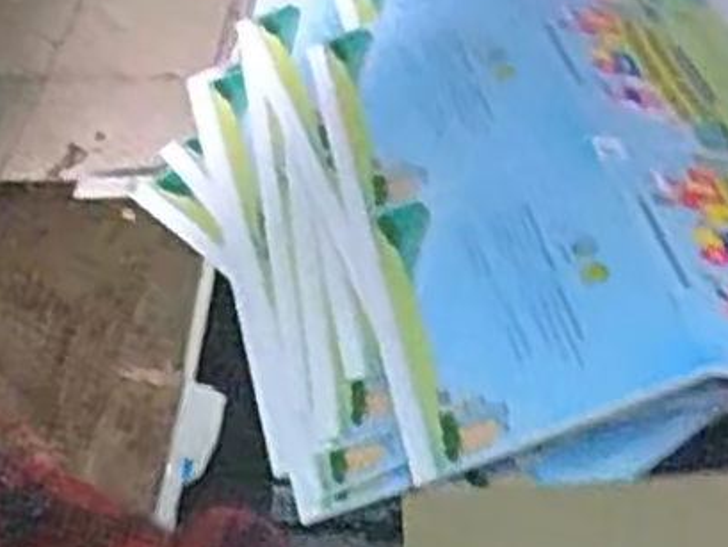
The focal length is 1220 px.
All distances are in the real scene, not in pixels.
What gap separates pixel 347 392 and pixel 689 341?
140mm

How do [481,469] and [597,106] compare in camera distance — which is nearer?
[481,469]

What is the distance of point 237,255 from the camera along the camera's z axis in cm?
59.4

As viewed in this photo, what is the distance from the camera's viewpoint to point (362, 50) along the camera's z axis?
64.7cm

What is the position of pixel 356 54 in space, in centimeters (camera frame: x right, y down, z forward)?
(-0.3, -11.3, 64.8)

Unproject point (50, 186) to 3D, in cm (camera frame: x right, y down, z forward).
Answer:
(-53.3, -14.6, 216.6)

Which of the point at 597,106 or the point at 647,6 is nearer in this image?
the point at 597,106

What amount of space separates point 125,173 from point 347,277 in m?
1.631

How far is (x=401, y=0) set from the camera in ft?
2.306

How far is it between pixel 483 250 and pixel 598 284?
0.064 m

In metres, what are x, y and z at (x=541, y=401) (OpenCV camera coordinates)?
(0.067, 0.048, 0.455)

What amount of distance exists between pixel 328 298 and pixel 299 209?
7.3 centimetres

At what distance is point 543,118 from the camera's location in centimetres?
58.0

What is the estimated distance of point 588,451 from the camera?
0.474 metres

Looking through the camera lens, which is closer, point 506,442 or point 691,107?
point 506,442

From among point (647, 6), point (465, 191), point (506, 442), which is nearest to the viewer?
point (506, 442)

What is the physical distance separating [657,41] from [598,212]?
174 millimetres

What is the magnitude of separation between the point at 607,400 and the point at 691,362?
3.5 centimetres

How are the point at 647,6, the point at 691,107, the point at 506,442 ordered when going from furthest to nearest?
the point at 647,6, the point at 691,107, the point at 506,442

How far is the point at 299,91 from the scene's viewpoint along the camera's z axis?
26.25 inches

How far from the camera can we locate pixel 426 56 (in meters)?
0.655

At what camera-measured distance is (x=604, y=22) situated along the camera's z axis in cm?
67.8

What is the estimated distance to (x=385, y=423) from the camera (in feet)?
1.580
